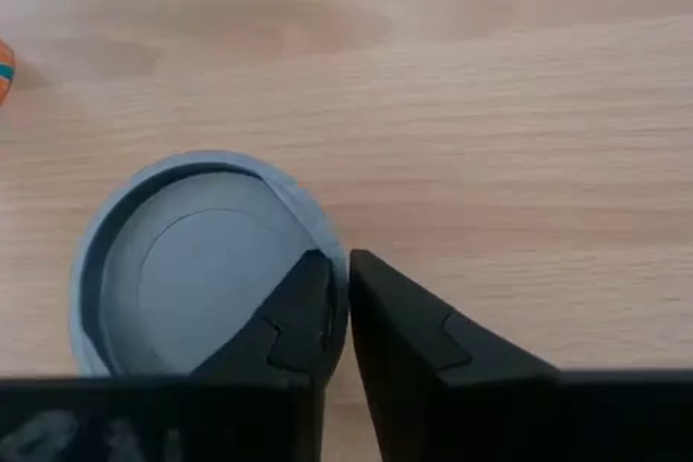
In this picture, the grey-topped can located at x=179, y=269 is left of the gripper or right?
The grey-topped can located at x=179, y=269? left.
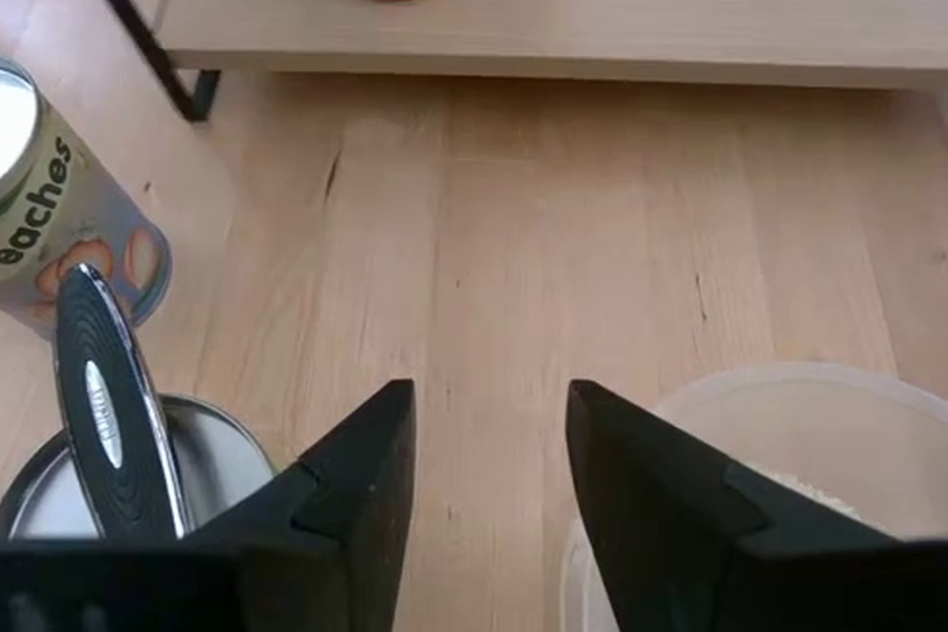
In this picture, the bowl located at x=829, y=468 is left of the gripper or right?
The bowl located at x=829, y=468? right.
